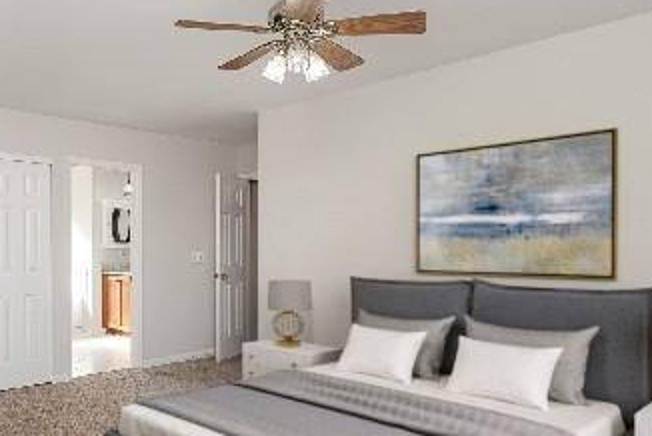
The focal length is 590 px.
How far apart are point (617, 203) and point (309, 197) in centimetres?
226

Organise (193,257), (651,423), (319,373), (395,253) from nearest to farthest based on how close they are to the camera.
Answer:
(651,423), (319,373), (395,253), (193,257)

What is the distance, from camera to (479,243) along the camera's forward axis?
4129 millimetres

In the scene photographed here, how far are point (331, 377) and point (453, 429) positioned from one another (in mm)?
991

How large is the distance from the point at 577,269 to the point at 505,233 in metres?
0.47

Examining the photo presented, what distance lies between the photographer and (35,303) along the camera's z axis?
504cm

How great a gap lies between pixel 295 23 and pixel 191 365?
172 inches

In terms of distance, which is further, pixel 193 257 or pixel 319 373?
pixel 193 257

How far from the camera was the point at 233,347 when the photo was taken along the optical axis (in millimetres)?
6538

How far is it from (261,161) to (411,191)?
1.56 m

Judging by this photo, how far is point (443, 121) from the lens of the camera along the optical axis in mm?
4383

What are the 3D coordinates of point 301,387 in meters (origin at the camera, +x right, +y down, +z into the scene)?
(-0.14, 0.93, 3.16)

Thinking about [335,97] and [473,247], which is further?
[335,97]

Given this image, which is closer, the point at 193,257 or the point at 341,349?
the point at 341,349

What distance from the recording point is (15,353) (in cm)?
487

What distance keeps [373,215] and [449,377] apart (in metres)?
1.48

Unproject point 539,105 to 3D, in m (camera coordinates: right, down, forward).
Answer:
(1.28, -0.68, 4.00)

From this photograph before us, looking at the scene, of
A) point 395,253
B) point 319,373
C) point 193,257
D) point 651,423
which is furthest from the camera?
point 193,257

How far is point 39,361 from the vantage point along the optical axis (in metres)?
5.03

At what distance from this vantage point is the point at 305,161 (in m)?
5.11

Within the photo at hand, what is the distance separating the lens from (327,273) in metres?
4.92

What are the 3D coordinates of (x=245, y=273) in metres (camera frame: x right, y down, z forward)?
(-0.98, 0.66, 6.90)

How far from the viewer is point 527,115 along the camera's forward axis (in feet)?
13.3
